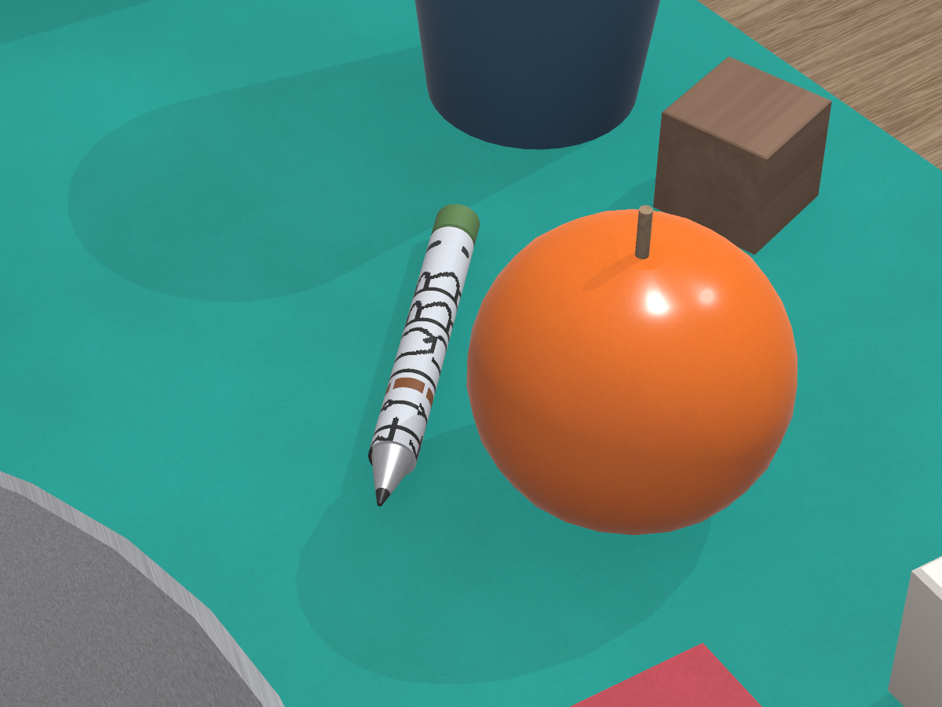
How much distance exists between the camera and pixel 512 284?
0.470m

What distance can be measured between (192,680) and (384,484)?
0.088 m

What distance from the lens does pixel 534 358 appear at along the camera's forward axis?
1.506 feet

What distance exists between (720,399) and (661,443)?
1.3cm

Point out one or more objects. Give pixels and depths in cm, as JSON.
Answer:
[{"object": "cube", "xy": [741, 153], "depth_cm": 53.9}]

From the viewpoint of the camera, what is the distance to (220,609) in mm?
474

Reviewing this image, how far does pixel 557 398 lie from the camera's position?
457mm

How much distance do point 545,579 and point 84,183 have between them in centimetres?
15.0

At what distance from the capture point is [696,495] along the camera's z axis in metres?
0.464

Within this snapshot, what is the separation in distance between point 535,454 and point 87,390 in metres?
0.102

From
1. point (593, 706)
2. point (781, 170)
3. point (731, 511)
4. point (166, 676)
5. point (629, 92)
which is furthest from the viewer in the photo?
point (629, 92)

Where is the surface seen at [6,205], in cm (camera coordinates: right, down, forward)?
(-9.9, -3.1, 55.9)

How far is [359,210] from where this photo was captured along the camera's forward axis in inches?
22.08

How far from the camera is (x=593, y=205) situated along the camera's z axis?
56.4 cm

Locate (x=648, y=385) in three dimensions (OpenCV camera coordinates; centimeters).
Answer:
(3.0, 0.5, 45.3)

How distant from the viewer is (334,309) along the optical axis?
53.6 centimetres

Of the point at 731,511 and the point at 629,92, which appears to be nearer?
the point at 731,511

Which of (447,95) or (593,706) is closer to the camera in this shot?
(593,706)
